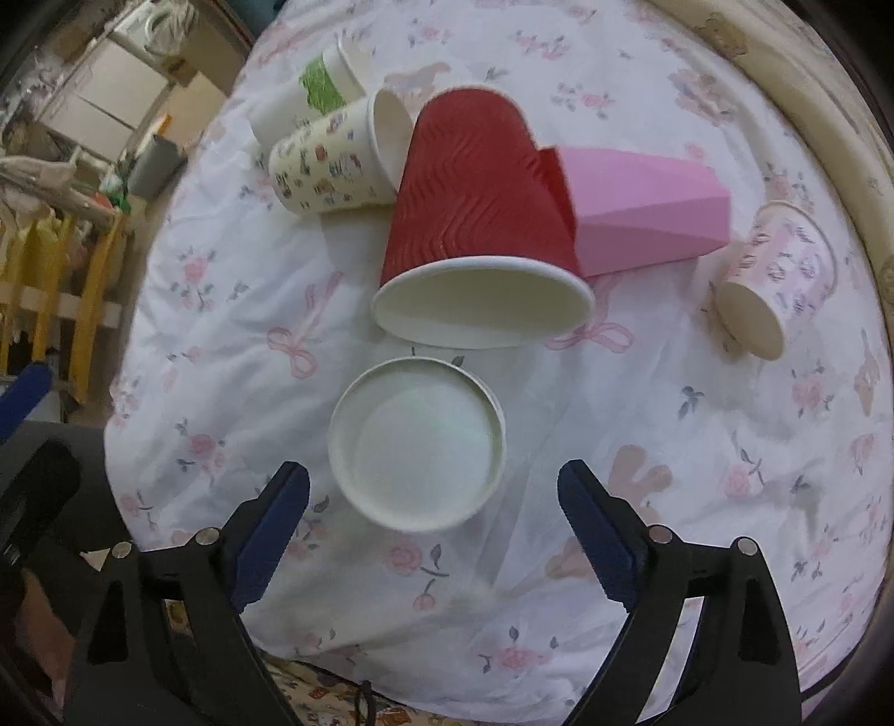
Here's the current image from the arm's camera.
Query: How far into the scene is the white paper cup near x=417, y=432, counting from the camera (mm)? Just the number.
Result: 98
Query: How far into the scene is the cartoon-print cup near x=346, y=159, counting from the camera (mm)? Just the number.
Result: 136
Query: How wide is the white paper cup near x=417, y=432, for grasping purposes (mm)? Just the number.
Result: 52
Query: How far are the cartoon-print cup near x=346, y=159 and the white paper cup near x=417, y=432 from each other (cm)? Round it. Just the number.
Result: 13
